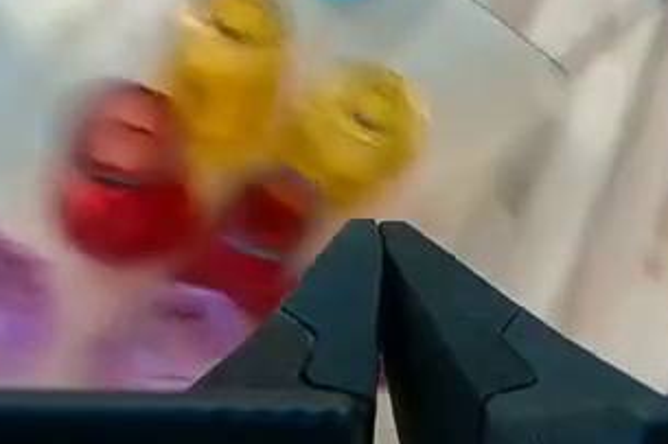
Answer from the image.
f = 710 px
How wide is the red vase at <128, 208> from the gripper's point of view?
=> Somewhere near 48 mm.
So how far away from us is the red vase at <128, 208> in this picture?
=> 281 mm, roughly.
